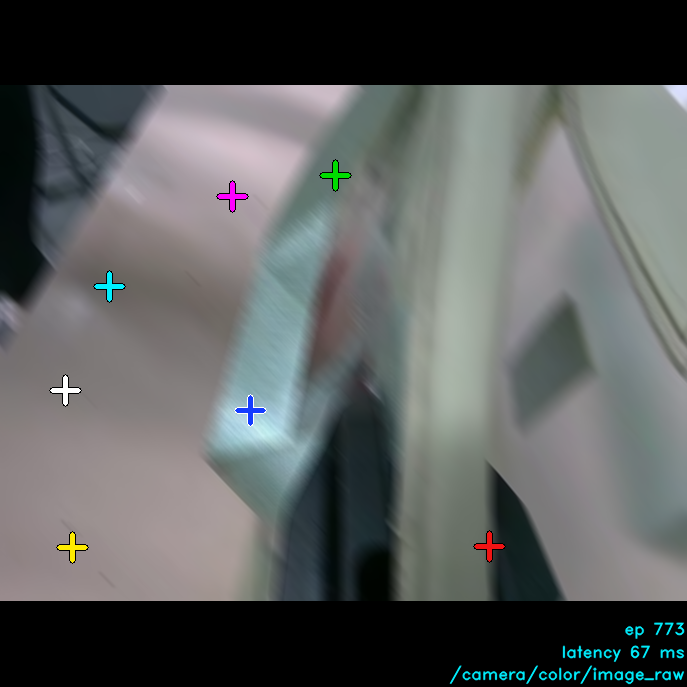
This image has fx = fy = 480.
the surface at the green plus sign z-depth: 14.6 cm
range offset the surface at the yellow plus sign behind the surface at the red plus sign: 12.9 cm
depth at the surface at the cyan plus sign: 27.4 cm
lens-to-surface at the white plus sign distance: 22.9 cm
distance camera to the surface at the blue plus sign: 11.8 cm
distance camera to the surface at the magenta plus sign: 35.4 cm
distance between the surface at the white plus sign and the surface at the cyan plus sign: 7.2 cm
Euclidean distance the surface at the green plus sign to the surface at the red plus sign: 11.6 cm
